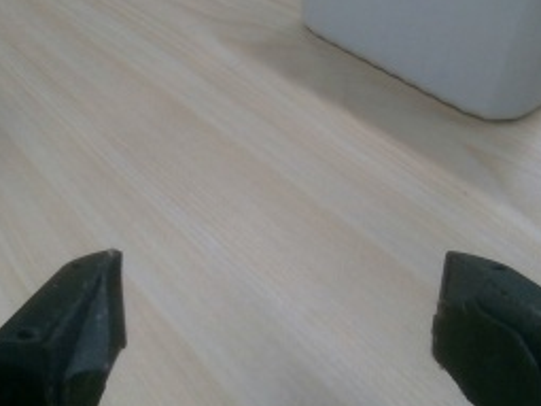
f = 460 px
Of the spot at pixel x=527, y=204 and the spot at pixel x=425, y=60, the spot at pixel x=527, y=204 is lower.
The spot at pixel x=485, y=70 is 28 mm above the table.
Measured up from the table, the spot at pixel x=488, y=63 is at 31 mm.
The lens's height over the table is 157 mm.
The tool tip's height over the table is 60 mm.
